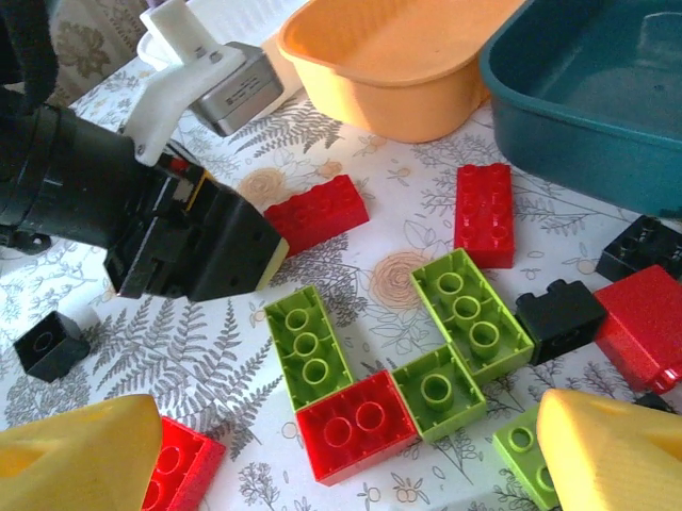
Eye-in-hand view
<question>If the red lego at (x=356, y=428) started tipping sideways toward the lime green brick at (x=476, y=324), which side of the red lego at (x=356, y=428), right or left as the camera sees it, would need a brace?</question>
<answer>right</answer>
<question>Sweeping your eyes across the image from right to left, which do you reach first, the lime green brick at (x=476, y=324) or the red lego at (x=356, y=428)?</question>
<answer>the lime green brick</answer>
